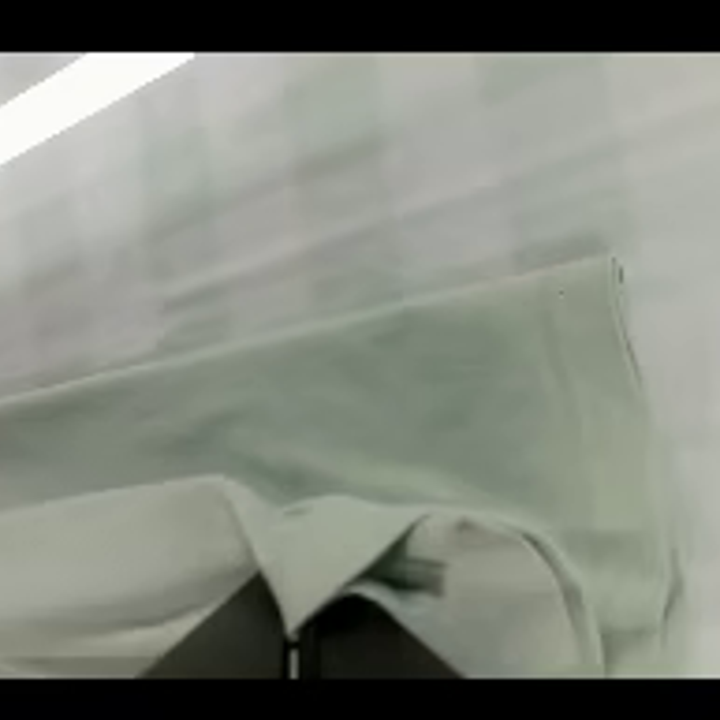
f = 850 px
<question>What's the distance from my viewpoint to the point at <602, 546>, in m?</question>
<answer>0.265 meters.</answer>
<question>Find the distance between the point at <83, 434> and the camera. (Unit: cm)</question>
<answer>35.9 centimeters.</answer>
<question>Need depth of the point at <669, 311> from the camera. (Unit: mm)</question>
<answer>271 millimeters.</answer>
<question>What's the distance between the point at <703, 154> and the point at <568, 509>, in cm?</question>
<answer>11.4 centimeters.</answer>
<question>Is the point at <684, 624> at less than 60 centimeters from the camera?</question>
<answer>Yes.</answer>
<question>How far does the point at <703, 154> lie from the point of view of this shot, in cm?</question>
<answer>27.2 centimeters.</answer>
